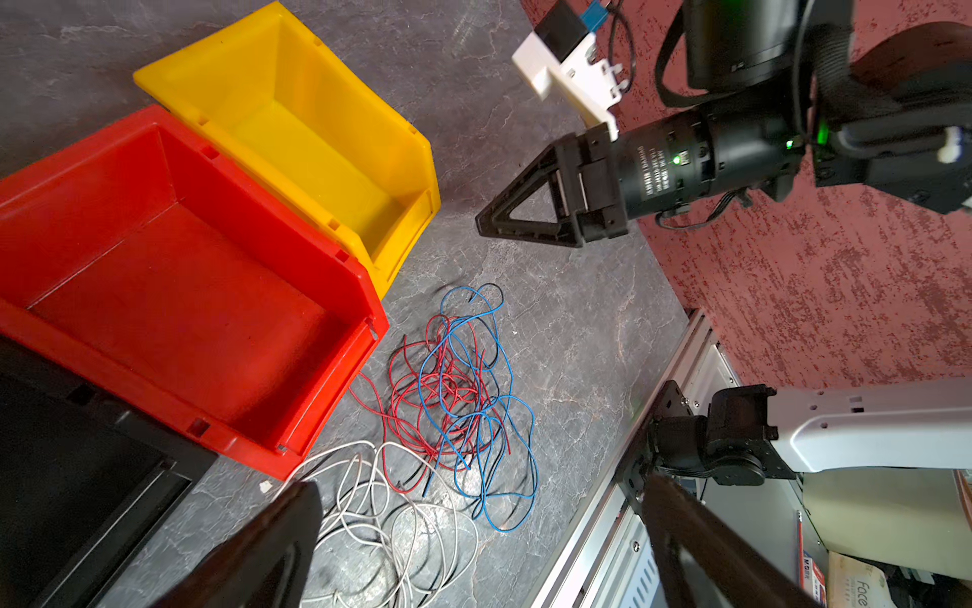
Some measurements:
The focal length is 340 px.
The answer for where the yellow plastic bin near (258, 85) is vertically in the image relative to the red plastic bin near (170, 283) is up.
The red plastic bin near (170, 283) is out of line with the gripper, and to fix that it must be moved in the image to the right.
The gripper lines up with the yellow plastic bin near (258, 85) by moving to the left.
